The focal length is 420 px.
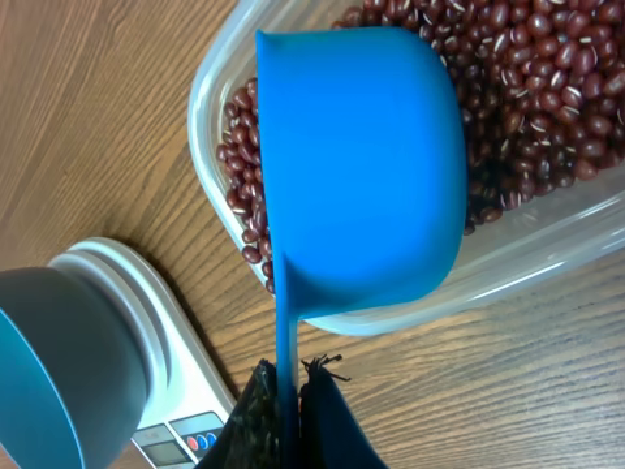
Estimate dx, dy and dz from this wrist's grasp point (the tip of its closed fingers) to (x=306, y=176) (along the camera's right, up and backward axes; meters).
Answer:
(0.001, 0.047, 0.006)

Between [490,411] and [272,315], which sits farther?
[272,315]

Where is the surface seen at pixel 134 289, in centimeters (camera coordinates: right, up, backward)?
(-12.4, -3.9, -29.2)

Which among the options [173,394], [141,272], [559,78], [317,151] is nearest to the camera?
[317,151]

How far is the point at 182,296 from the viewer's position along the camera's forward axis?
0.312 metres

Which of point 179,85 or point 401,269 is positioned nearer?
point 401,269

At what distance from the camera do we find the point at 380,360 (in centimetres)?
23.7

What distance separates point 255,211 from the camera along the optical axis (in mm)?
155

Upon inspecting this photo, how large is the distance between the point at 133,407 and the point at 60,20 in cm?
27.1

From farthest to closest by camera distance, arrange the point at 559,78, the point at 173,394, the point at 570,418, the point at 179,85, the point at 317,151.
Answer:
1. the point at 173,394
2. the point at 179,85
3. the point at 570,418
4. the point at 559,78
5. the point at 317,151

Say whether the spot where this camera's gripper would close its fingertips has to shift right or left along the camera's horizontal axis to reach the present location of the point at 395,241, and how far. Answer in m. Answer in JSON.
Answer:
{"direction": "right", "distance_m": 0.020}

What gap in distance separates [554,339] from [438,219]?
0.130 m

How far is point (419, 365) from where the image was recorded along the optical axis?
8.85 inches

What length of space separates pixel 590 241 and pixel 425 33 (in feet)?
0.280

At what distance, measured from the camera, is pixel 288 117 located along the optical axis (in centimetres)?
9.0

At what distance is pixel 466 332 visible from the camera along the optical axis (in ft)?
0.673

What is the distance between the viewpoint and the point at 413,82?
0.313ft

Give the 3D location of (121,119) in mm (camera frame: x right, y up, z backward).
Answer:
(-131, 79, -287)

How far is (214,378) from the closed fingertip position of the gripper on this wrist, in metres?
0.225

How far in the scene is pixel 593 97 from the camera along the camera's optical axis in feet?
0.392

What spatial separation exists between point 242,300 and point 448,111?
0.211 metres

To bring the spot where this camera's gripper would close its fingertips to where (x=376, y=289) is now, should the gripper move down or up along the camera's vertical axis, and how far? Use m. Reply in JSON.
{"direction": "up", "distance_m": 0.022}

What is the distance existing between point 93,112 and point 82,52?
0.132 ft

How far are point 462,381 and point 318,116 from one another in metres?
0.175

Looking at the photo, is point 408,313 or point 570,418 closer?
point 408,313

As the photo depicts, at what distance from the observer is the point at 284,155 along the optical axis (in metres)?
0.089

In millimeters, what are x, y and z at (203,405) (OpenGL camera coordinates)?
(-79, -124, -304)
